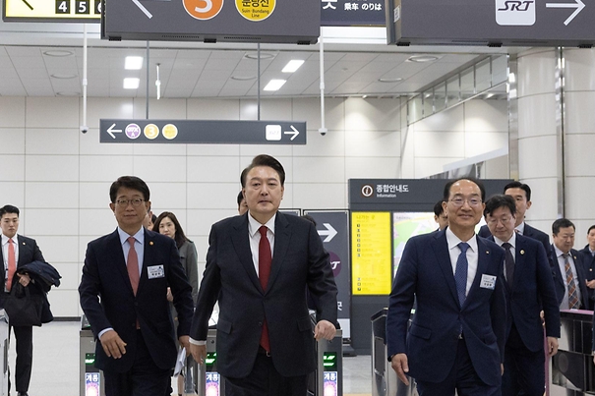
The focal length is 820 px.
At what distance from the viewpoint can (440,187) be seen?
1218 cm

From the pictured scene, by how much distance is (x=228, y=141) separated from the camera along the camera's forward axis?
36.7ft

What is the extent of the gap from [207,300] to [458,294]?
3.69ft

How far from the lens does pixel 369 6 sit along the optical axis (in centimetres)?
587

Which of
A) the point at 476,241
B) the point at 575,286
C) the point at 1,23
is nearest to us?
the point at 476,241

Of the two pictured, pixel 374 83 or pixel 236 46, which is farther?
pixel 374 83

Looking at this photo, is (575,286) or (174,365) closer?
(174,365)

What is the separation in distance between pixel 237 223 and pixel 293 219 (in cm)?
25

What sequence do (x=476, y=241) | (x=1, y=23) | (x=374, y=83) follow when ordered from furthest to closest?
(x=374, y=83), (x=1, y=23), (x=476, y=241)

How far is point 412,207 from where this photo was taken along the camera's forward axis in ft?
39.5

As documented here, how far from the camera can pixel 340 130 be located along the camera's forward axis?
18.4 meters

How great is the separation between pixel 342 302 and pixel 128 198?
7.76 m

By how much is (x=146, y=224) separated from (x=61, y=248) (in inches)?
459

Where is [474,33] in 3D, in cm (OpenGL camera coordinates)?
(100, 92, -473)

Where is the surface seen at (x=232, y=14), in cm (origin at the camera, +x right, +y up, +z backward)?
(-37, 105, -475)

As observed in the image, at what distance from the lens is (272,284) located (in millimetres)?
3484

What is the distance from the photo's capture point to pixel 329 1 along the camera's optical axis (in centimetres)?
580

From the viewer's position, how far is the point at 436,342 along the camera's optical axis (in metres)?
3.64

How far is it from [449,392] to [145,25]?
104 inches

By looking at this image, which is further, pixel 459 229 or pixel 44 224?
pixel 44 224

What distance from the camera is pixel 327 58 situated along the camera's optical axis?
1408 cm

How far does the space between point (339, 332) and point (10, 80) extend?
12.9 meters

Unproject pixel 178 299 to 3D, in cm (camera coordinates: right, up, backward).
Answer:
(-61, -52, -414)
